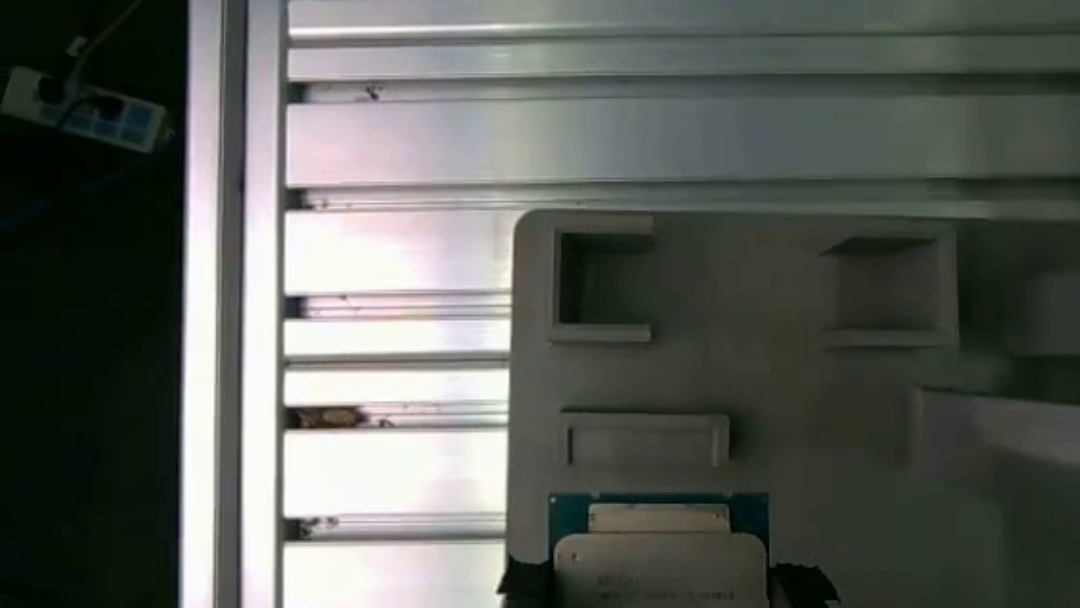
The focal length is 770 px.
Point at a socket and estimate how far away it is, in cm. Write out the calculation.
Pixel: (139, 128)
Opposite edges: (79, 136), (92, 87)
Apparent size = sqrt((92 - 79)**2 + (136 - 87)**2) = 51 px
True size ~ 7.2 cm
Depth = focal length * true size / apparent size = 770 * 7.2 / 51 = 108.7 cm
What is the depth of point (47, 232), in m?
1.09
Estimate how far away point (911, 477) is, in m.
0.27
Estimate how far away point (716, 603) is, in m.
0.15
